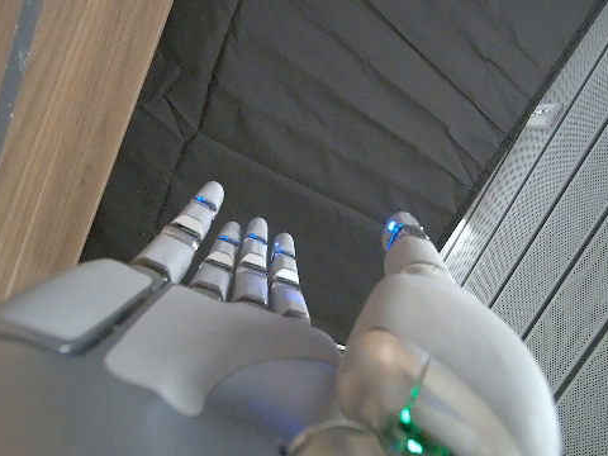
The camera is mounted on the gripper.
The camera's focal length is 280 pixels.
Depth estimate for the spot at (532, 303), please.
127.8 centimeters or so.

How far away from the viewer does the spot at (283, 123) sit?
Approximately 62.0 centimeters.

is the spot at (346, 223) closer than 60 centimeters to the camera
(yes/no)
no

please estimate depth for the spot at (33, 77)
Somewhere near 23.7 centimeters.

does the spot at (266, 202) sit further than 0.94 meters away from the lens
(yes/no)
no

